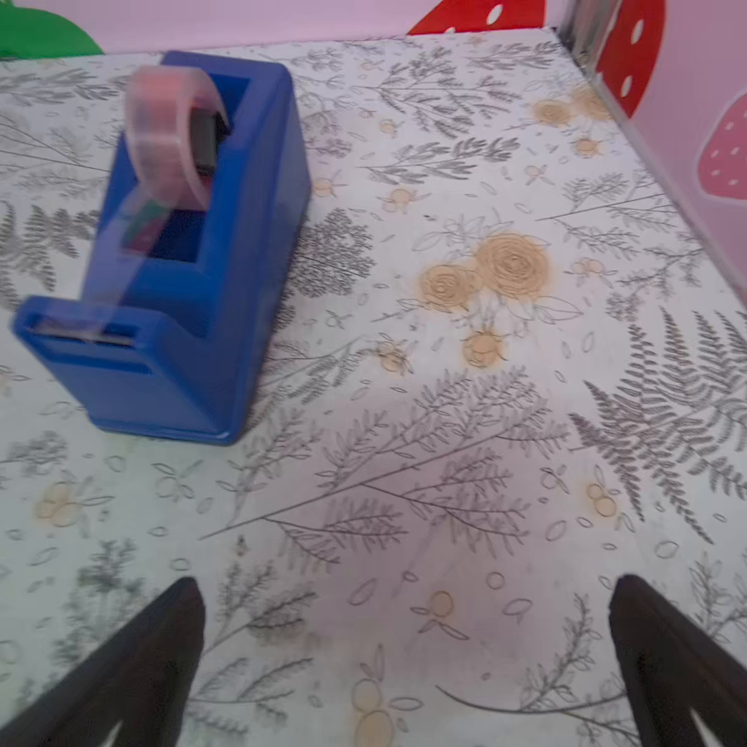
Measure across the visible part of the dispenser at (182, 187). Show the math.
True size: about 16.2 cm
Opposite edges: (112, 431), (220, 56)
Size in the image = sqrt((220 - 112)^2 + (431 - 56)^2) = 390 px
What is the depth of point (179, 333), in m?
0.137
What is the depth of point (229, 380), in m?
0.167
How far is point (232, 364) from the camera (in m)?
0.167
